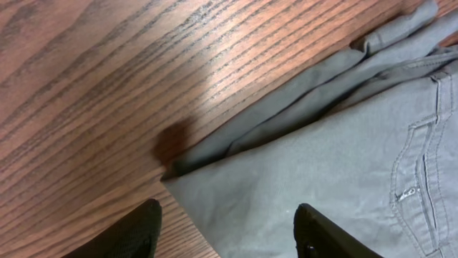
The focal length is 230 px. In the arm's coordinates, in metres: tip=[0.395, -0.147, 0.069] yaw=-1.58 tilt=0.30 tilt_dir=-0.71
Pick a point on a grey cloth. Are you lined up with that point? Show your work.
Grey cloth: pixel (340, 145)
Spot straight below the gripper: (208, 151)
Gap right in the picture: about 0.108 m
Gap up in the picture: about 0.000 m
Picture right, in the arm's axes = (cos(yaw), sin(yaw)) = (cos(-1.58), sin(-1.58)) = (-0.009, -1.000)
Picture up, in the arm's axes = (-sin(yaw), cos(yaw)) = (1.000, -0.009)
Move = gap right * picture right + gap up * picture up = 0.108 * (-0.009, -1.000) + 0.000 * (1.000, -0.009) = (-0.001, -0.108) m
New position = tip + move = (0.395, -0.147) + (-0.001, -0.108) = (0.394, -0.255) m
Distance to move = sqrt((-0.001)^2 + (-0.108)^2) = 0.108 m
Lined up (within 0.02 m)? 0.108 >= 0.02, so no
